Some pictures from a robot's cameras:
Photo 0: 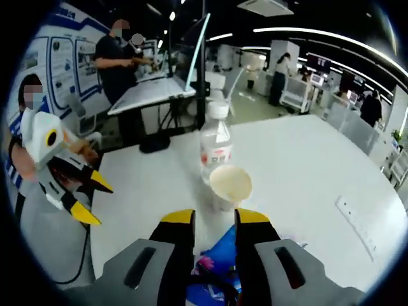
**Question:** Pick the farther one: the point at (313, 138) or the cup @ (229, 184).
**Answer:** point at (313, 138)

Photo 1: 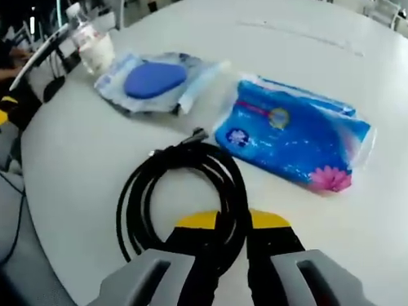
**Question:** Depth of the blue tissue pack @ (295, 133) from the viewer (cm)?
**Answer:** 13.7

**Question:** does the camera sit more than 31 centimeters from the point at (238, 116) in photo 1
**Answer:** nope

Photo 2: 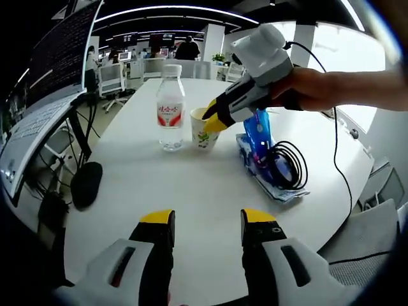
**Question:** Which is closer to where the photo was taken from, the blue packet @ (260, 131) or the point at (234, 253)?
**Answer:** point at (234, 253)

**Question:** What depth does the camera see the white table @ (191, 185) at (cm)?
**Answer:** 22.7

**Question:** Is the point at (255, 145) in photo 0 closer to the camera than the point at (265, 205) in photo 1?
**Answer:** nope

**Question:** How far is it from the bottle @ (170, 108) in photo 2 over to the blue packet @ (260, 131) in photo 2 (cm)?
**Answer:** 19.4

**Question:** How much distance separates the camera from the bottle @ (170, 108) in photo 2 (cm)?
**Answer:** 21.9

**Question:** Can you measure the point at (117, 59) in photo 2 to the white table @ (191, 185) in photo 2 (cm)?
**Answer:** 268.3

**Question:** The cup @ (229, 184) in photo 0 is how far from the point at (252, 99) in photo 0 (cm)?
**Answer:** 357.0

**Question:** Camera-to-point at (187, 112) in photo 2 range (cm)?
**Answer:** 44.5

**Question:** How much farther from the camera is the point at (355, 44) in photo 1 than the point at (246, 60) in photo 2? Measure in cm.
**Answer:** 7.2

